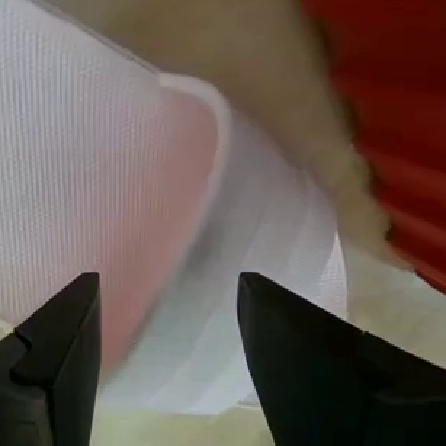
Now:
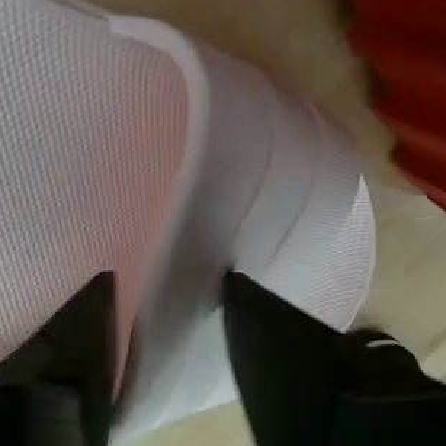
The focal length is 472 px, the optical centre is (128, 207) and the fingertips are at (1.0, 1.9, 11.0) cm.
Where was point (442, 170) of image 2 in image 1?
[427, 248]
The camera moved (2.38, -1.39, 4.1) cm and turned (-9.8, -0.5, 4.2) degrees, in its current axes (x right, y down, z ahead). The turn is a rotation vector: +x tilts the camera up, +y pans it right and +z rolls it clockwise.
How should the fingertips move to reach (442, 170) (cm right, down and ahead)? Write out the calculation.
Same point in image 1: (427, 248)
Lens distortion: small
Without the rotation = (427, 248) rotated by (9.8, 0.5, -4.2) degrees = (433, 145)
Parallax in y = 145 − 170 = -25 px
Pixels from centre = 145 − 207 = -62 px
Depth = (focal length × move down − pixels from centre × move ahead) ÷ parallax = (472 × (-1.39) − (-62) × 4.1) ÷ (-25) = (-656.08 − (-254.2)) ÷ (-25) = -401.88 ÷ (-25) = 16.1 cm
Right of the camera = (x − centre x) × depth ÷ focal length = (442 − 128) × 16.1 ÷ 472 = 10.7 cm
Down from the camera = (y − centre y) × depth ÷ focal length = (170 − 207) × 16.1 ÷ 472 = -1.3 cm
Offset = (right, down, depth) − fingertips = (10.7, -1.3, 16.1) − (1.0, 1.9, 11.0) = (9.7, -3.2, 5.1) cm
Would the fingertips close on that exact spot? no
